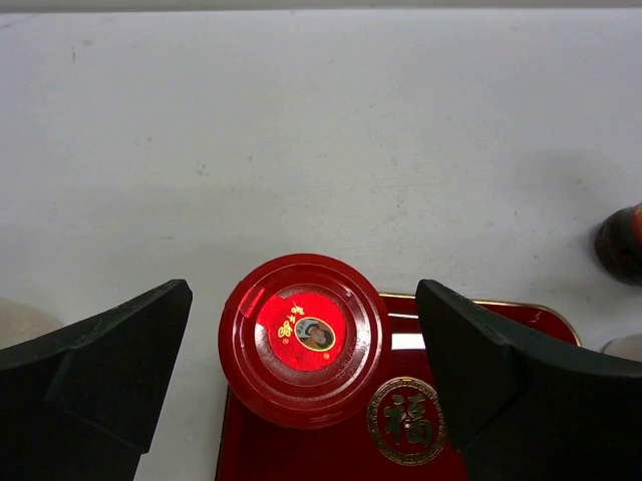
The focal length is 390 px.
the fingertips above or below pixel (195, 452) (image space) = above
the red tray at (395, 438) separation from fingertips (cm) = 16.5
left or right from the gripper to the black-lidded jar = right
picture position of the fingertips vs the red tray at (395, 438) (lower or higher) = higher
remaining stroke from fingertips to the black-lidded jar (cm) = 11.3
